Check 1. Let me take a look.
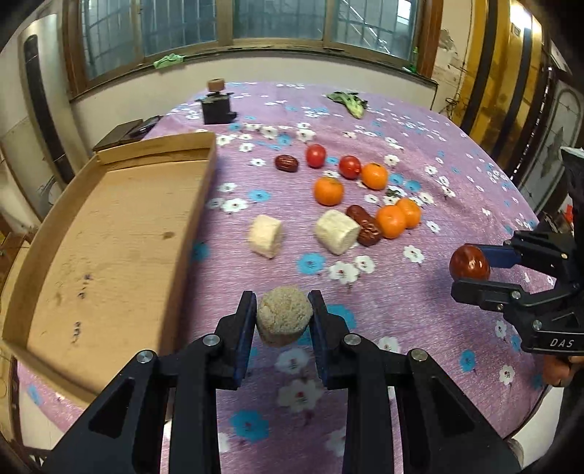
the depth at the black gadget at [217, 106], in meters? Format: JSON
{"value_m": 0.351}
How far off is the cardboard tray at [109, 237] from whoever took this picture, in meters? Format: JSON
{"value_m": 0.187}
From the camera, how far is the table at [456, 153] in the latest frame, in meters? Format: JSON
{"value_m": 0.392}
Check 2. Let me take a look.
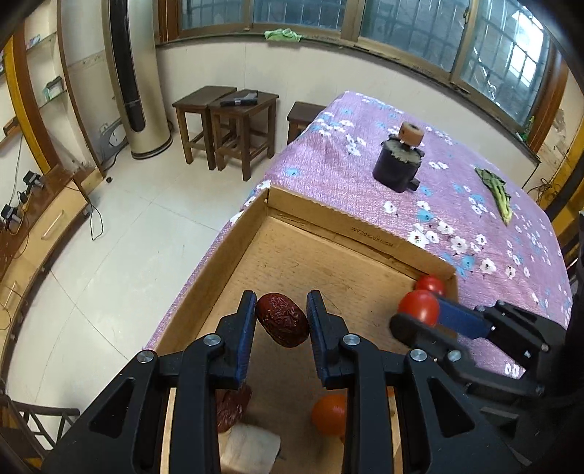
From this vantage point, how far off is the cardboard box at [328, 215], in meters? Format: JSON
{"value_m": 0.188}
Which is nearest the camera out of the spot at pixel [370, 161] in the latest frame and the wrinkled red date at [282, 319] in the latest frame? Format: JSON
{"value": "wrinkled red date at [282, 319] in the latest frame"}
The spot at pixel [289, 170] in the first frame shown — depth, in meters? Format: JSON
{"value_m": 0.276}
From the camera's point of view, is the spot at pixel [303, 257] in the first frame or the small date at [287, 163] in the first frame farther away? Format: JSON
{"value": "small date at [287, 163] in the first frame"}
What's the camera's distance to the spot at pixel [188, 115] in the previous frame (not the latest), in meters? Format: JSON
{"value_m": 0.415}
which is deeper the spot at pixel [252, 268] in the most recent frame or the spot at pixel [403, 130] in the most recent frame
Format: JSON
{"value": "spot at pixel [403, 130] in the most recent frame"}
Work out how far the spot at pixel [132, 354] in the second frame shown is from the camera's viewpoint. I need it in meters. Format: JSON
{"value_m": 0.725}
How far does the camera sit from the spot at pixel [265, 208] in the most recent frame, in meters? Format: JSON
{"value_m": 0.204}
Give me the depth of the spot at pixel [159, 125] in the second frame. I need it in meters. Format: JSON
{"value_m": 1.395}
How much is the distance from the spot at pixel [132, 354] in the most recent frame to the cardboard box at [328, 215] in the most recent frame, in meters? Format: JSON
{"value_m": 1.015}
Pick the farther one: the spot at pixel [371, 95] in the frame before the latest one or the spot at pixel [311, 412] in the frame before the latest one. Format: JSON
{"value": "spot at pixel [371, 95] in the frame before the latest one"}
